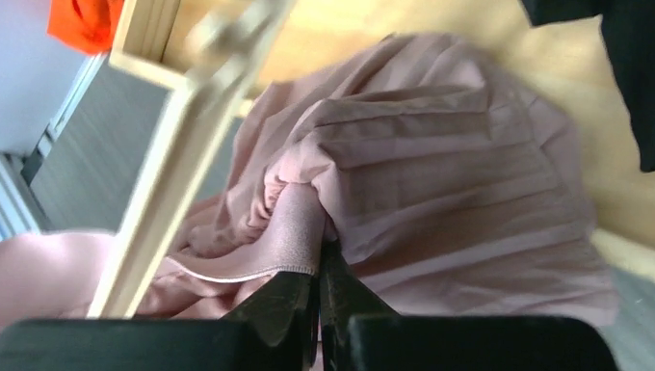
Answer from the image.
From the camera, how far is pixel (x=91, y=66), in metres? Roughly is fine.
0.51
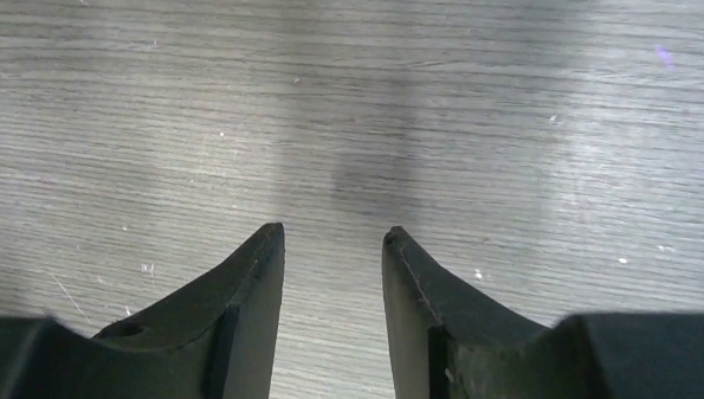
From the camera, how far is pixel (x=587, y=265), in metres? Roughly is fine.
0.17
